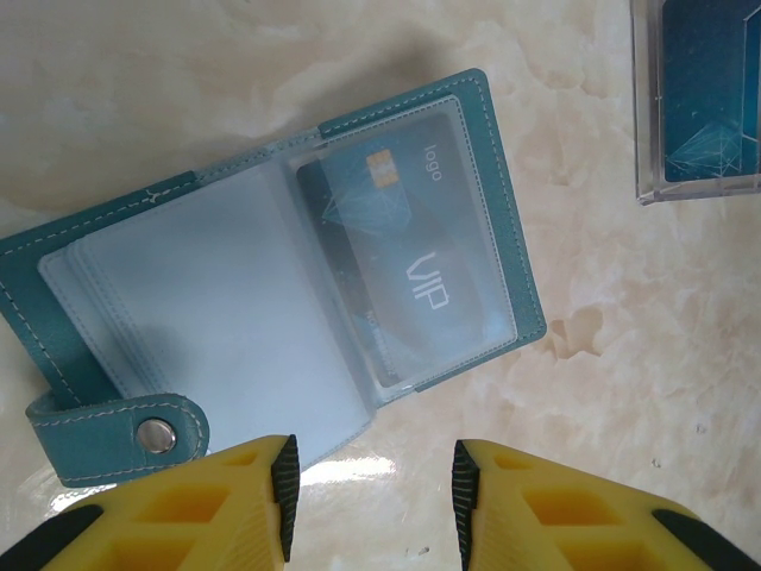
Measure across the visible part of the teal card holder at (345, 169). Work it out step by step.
Real span ≈ 15.6 cm
Opposite edges: (51, 389), (518, 220)
Span in the image = √((518 - 51)² + (389 - 220)²) = 497 px
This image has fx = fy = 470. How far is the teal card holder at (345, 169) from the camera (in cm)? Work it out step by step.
Depth = focal length · real span / span in the image = 470 · 15.6 / 497 = 14.8 cm
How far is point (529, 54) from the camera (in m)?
0.196
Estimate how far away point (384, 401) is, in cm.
17.7
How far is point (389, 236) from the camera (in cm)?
15.9
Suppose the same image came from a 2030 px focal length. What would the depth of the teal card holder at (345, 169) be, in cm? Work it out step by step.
Depth = focal length · real span / span in the image = 2030 · 15.6 / 497 = 63.7 cm
